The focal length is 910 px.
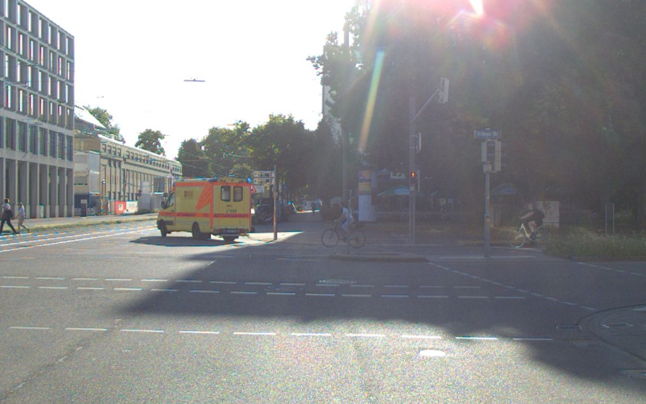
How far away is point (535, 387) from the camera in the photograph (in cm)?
814

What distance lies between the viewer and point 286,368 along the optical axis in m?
8.89

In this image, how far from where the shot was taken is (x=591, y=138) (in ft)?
142

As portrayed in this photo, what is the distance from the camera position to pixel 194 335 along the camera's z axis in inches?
436

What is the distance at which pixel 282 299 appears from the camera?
50.6ft

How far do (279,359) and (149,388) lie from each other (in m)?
1.88

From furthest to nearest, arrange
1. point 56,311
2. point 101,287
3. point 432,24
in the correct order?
1. point 432,24
2. point 101,287
3. point 56,311

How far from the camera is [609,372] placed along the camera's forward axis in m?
9.05

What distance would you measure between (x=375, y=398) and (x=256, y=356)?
241cm

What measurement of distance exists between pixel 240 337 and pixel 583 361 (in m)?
4.01

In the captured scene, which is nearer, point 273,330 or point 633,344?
point 633,344

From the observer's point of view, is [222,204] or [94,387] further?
[222,204]

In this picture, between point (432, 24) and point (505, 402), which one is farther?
point (432, 24)

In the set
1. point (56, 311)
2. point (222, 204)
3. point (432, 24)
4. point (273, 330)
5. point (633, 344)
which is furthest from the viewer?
point (432, 24)

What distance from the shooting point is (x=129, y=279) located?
60.8ft

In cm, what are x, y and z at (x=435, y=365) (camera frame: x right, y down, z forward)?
(116, 160, 929)

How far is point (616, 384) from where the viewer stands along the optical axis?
8358mm

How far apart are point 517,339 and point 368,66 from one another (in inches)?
1601

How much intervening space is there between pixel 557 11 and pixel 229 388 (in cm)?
3664

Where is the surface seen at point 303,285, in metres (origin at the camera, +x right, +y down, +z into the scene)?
(-0.39, 1.57, 17.89)

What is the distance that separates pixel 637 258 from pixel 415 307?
1188 cm

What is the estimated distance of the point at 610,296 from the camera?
1635 centimetres

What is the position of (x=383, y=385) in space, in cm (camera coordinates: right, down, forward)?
(54, 156, 805)
